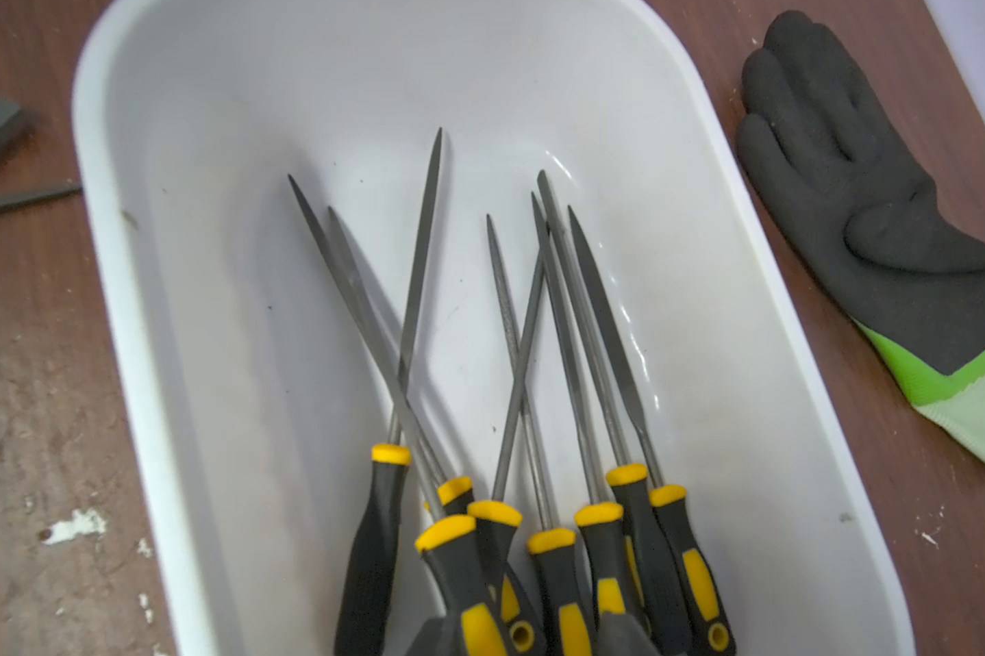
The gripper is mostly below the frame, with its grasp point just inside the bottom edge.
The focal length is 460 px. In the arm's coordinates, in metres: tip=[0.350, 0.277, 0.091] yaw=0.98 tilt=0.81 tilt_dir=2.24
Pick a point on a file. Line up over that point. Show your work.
File: at (483, 595)
Where the gripper would land: (472, 616)
Offset right in the image ≈ 0.004 m
Offset up in the image ≈ 0.005 m
Image right, in the arm's axes = (cos(yaw), sin(yaw)) = (cos(0.98), sin(0.98)) = (0.557, 0.830)
Image up, in the arm's axes = (-sin(yaw), cos(yaw)) = (-0.830, 0.557)
Move = offset right × image right + offset up × image up = 0.004 × (0.557, 0.830) + 0.005 × (-0.830, 0.557) = (-0.002, 0.006) m
Goal = tip + move = (0.350, 0.277) + (-0.002, 0.006) = (0.348, 0.283) m
Distance to move = √((-0.002)² + 0.006²) = 0.006 m
Lined up already (within 0.02 m)? 0.006 < 0.02, so yes
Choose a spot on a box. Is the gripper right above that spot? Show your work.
Box: at (139, 338)
Where the gripper would land: (472, 616)
Offset right in the image ≈ -0.077 m
Offset up in the image ≈ 0.054 m
Image right, in the arm's axes = (cos(yaw), sin(yaw)) = (cos(0.98), sin(0.98)) = (0.557, 0.830)
Image up, in the arm's axes = (-sin(yaw), cos(yaw)) = (-0.830, 0.557)
Move = offset right × image right + offset up × image up = -0.077 × (0.557, 0.830) + 0.054 × (-0.830, 0.557) = (-0.088, -0.034) m
Goal = tip + move = (0.350, 0.277) + (-0.088, -0.034) = (0.262, 0.243) m
Distance to move = √((-0.088)² + (-0.034)²) = 0.094 m
Lined up (within 0.02 m)? 0.094 ≥ 0.02, so no
